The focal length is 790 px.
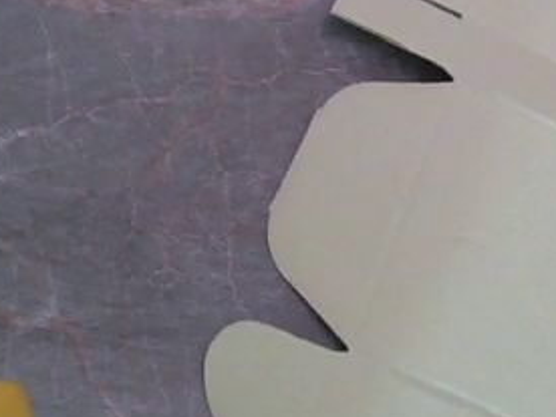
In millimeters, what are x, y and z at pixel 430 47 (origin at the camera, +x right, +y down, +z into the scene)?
(55, -58, 280)

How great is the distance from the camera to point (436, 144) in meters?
0.27

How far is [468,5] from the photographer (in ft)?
0.97

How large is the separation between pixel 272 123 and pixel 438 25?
80 mm

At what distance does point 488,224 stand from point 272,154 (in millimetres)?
75

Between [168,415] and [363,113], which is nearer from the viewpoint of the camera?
[168,415]

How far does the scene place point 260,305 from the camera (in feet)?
0.77

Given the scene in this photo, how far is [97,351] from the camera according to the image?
219mm

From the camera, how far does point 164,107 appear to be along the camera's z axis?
25.1cm

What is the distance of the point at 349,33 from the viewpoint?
0.912 feet

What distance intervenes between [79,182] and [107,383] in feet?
0.18

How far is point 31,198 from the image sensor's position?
9.09 inches

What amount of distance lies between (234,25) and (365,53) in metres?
0.05

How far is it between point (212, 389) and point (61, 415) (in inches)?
1.45

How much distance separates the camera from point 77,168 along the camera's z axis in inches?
9.32

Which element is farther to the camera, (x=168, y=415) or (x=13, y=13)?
(x=13, y=13)

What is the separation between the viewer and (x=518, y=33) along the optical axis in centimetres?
29.7

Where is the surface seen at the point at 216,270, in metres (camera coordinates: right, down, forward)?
(-0.017, 0.017, 0.235)

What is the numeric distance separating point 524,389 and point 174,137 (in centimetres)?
13.1

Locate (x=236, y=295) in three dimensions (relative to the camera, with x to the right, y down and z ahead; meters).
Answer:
(-0.011, 0.024, 0.233)

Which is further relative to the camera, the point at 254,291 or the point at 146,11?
the point at 146,11
